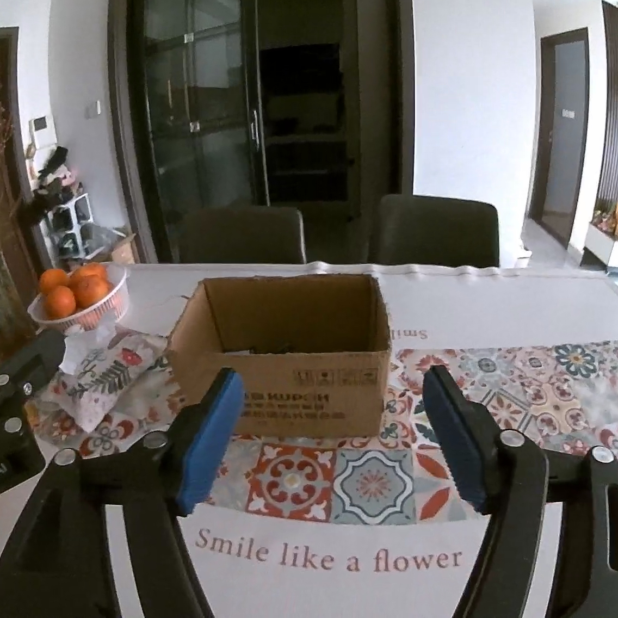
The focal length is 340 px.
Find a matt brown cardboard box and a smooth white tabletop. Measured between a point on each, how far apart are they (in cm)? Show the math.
Matt brown cardboard box: at (283, 379), depth ≈ 32.4 cm
Smooth white tabletop: at (506, 303), depth ≈ 62.3 cm
Difference across the image ≈ 41.2 cm
Depth difference = 62.3 − 32.4 = 29.9 cm
Straight-line distance = √(difference across the image² + depth difference²) = √(41.2² + 29.9²) = 50.9 cm
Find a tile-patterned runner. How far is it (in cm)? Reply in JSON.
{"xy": [561, 390], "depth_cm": 41.0}
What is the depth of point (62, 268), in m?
1.611
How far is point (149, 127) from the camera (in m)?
1.500
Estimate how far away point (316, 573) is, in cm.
23.5
